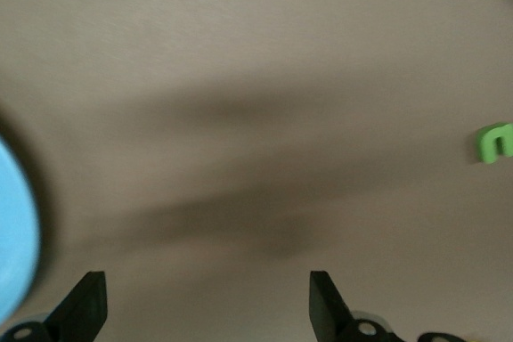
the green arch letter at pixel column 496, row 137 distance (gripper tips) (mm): 213
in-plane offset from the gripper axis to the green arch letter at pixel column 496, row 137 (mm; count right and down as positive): [190, -63]
